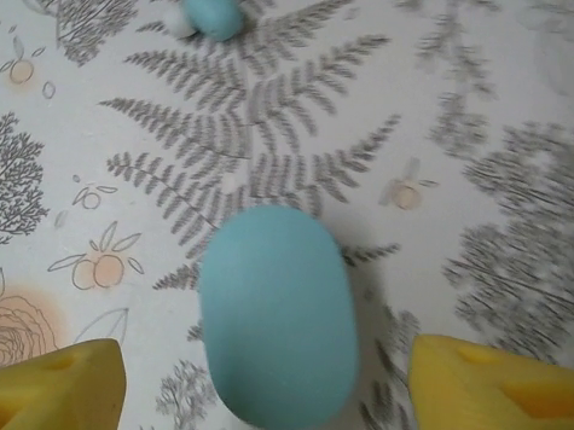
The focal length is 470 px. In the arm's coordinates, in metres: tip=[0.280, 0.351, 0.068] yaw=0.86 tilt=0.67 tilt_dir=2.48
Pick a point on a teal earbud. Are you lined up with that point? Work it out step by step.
Teal earbud: pixel (213, 12)
Where the gripper would land if it went straight down: (270, 344)
Error right in the image ~ -0.016 m
Error up in the image ~ 0.105 m
Image right, in the arm's axes = (cos(yaw), sin(yaw)) = (cos(0.86), sin(0.86)) = (0.652, 0.758)
Image up, in the arm's axes = (-sin(yaw), cos(yaw)) = (-0.758, 0.652)
Move = error right * image right + error up * image up = -0.016 * (0.652, 0.758) + 0.105 * (-0.758, 0.652) = (-0.090, 0.056) m
New position = tip + move = (0.280, 0.351) + (-0.090, 0.056) = (0.190, 0.407) m
Distance to move = sqrt((-0.090)**2 + 0.056**2) = 0.106 m
Lined up (within 0.02 m)? 0.106 >= 0.02, so no
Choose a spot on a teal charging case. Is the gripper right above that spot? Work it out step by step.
Teal charging case: pixel (276, 314)
Where the gripper would land if it went straight down: (270, 344)
Error right in the image ~ 0.003 m
Error up in the image ~ 0.008 m
Image right, in the arm's axes = (cos(yaw), sin(yaw)) = (cos(0.86), sin(0.86)) = (0.652, 0.758)
Image up, in the arm's axes = (-sin(yaw), cos(yaw)) = (-0.758, 0.652)
Move = error right * image right + error up * image up = 0.003 * (0.652, 0.758) + 0.008 * (-0.758, 0.652) = (-0.004, 0.007) m
New position = tip + move = (0.280, 0.351) + (-0.004, 0.007) = (0.276, 0.358) m
Distance to move = sqrt((-0.004)**2 + 0.007**2) = 0.008 m
Lined up (within 0.02 m)? 0.008 < 0.02, so yes
